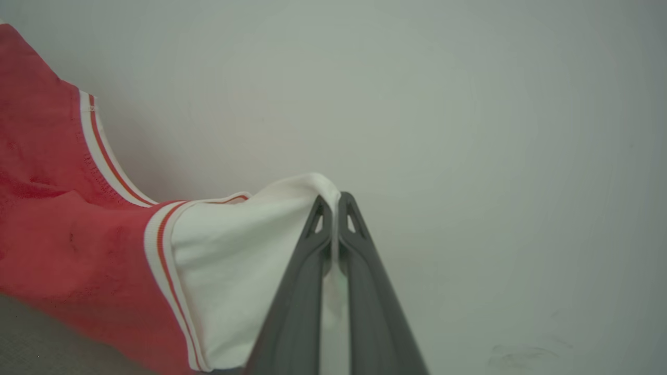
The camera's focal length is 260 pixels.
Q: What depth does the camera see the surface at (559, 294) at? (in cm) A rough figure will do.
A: 30 cm
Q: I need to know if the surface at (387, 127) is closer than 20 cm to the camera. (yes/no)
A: No
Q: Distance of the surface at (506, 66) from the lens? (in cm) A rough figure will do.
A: 22 cm
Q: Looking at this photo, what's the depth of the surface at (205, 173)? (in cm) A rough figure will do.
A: 29 cm
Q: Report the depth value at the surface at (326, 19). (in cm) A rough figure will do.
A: 22 cm
